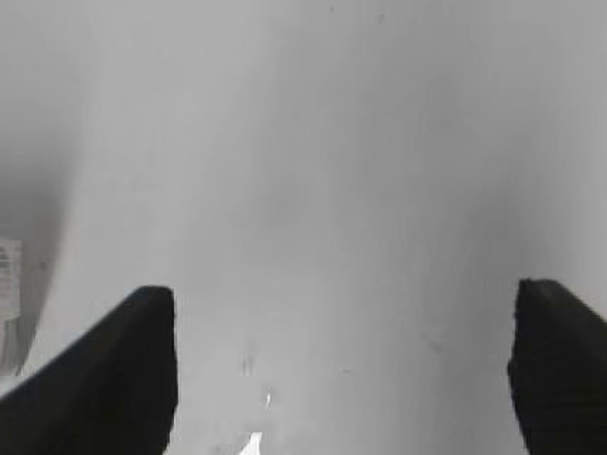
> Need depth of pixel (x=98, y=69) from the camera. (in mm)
273 millimeters, roughly.
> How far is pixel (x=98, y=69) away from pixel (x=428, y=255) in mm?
About 147 millimeters apart.
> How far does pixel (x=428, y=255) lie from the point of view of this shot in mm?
271 millimeters, roughly.
